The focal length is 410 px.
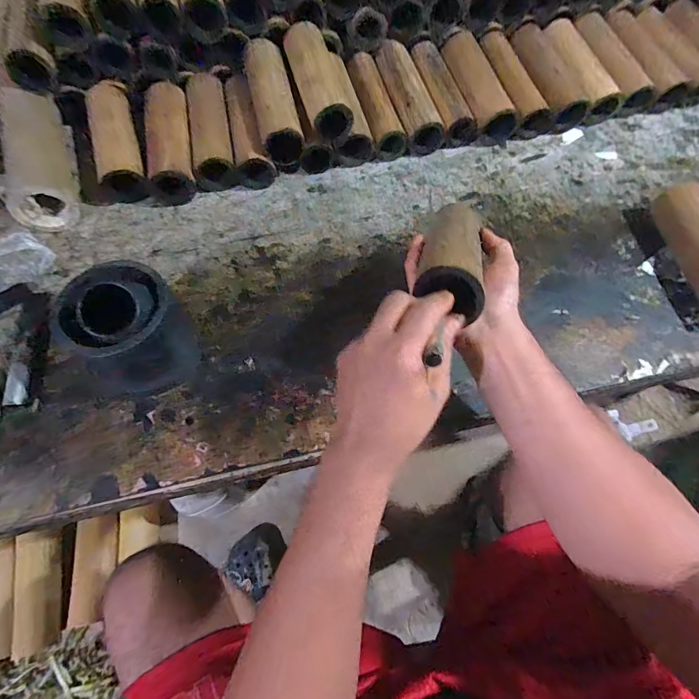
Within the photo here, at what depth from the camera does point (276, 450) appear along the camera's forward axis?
1.353 ft

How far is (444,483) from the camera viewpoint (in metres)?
0.918

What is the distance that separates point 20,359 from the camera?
44.2cm

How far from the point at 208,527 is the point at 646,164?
1.014 m

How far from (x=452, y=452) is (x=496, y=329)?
631 millimetres

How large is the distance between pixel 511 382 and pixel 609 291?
0.850 ft

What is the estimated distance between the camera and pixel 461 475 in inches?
35.99

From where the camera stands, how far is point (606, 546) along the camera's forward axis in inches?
11.97

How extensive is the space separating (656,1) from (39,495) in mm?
1074

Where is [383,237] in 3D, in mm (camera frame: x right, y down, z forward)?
(44, -146, 532)

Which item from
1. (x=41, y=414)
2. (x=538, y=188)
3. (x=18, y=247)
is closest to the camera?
(x=41, y=414)

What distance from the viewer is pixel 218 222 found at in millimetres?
544

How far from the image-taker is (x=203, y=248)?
523 mm

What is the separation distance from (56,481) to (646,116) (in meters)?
0.901

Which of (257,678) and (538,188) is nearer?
(257,678)

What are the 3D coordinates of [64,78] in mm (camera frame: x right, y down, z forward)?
(-394, -374, 564)

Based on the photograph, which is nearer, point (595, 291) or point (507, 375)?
point (507, 375)

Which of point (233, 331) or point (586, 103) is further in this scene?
point (586, 103)

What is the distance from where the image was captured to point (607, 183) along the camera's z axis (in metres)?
0.569

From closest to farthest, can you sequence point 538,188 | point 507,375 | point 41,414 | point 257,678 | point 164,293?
point 257,678, point 507,375, point 164,293, point 41,414, point 538,188

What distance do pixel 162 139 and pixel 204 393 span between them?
344mm

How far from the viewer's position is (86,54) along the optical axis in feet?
1.854

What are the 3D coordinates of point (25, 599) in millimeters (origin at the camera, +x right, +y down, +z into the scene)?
(-571, 442, 720)
